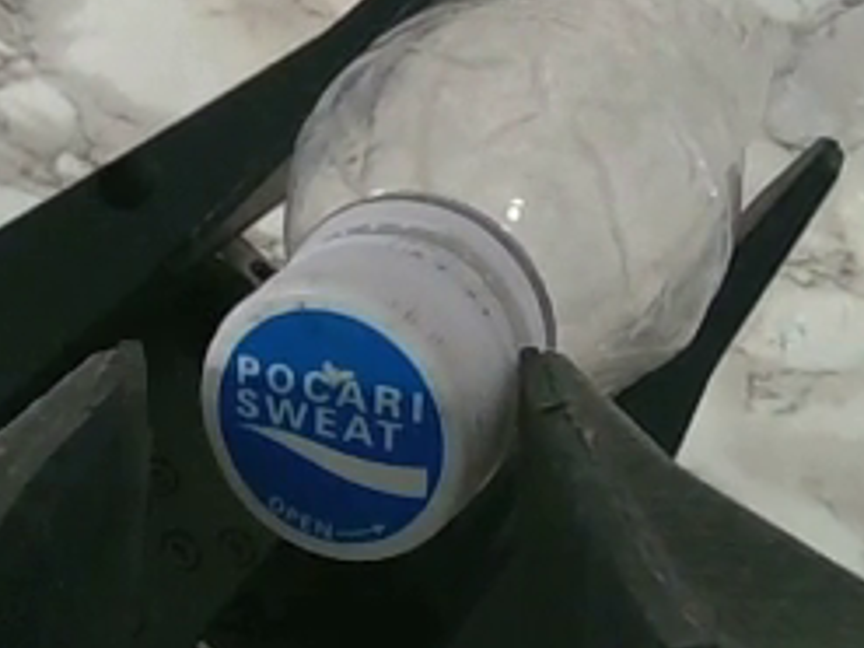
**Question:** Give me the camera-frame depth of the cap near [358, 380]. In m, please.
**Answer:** approx. 0.130 metres

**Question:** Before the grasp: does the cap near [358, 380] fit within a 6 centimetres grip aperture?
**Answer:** yes

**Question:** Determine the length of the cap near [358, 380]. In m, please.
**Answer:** approx. 0.039 metres

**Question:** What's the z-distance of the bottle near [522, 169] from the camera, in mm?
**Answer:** approx. 163 millimetres

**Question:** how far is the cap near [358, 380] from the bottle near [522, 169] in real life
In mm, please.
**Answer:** approx. 43 millimetres

